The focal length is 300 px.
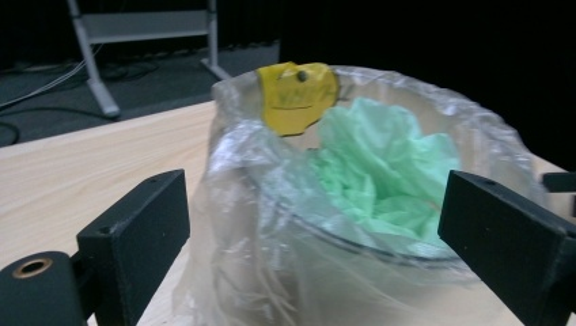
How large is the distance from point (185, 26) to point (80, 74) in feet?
2.311

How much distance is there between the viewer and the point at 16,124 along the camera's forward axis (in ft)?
4.474

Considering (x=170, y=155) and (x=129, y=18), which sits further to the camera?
(x=129, y=18)

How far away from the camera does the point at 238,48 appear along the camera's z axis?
2.560m

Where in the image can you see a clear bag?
(272,224)

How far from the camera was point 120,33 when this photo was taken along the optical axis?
169.1 cm

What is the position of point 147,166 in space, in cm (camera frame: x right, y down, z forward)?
(-16.5, 0.4, 34.4)

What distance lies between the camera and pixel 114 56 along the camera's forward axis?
2.032m

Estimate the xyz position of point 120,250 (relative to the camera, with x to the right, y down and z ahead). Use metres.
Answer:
(-0.034, 0.018, 0.060)

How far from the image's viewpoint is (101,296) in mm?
62

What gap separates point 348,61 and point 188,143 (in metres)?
1.405

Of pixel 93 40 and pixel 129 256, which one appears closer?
pixel 129 256

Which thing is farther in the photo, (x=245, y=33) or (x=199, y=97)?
(x=245, y=33)

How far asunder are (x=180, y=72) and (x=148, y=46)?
368mm

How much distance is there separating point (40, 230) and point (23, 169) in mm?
97

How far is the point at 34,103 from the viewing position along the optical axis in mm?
1500

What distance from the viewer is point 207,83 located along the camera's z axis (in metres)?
1.992

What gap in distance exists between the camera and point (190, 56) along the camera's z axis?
2292 mm
